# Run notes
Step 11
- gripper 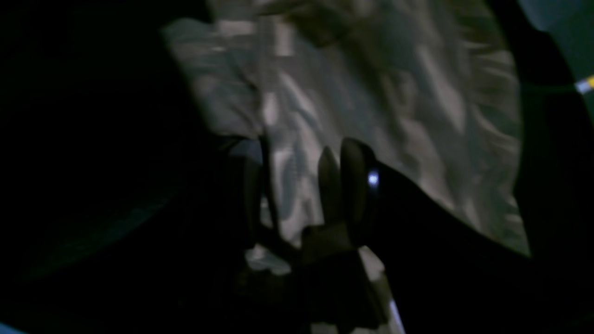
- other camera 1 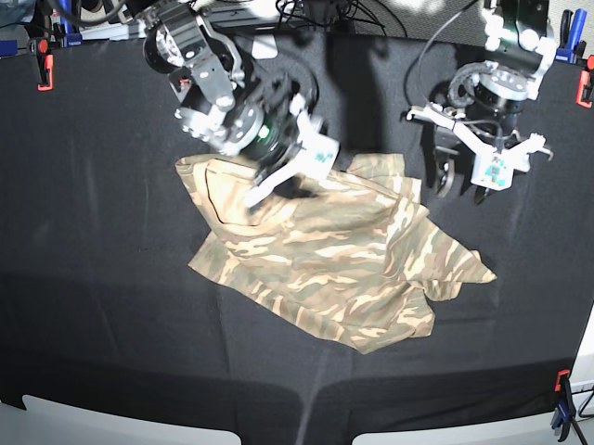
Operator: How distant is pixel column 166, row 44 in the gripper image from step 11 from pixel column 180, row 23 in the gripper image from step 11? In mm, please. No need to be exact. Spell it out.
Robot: fourteen millimetres
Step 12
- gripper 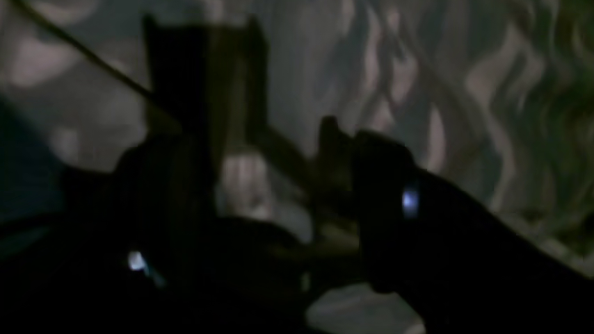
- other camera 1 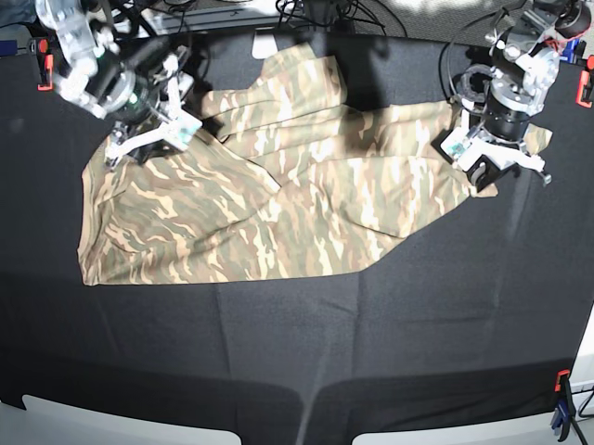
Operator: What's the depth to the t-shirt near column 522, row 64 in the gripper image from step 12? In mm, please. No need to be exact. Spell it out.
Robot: one hundred eighty-two millimetres
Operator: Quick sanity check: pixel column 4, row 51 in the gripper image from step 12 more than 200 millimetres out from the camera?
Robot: no
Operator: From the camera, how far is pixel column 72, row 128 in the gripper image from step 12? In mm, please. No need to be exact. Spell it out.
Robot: one hundred seven millimetres
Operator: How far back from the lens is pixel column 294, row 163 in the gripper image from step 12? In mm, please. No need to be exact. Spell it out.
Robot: one hundred thirty-three millimetres
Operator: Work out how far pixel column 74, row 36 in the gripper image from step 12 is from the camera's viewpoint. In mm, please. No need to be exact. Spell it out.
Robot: one hundred six millimetres
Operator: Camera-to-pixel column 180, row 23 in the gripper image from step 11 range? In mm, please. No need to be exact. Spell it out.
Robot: one hundred forty-four millimetres
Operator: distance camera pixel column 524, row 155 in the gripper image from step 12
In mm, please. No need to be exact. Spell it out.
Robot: one hundred eighty-two millimetres
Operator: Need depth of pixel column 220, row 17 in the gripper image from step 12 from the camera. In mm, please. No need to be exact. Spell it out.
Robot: one hundred sixteen millimetres
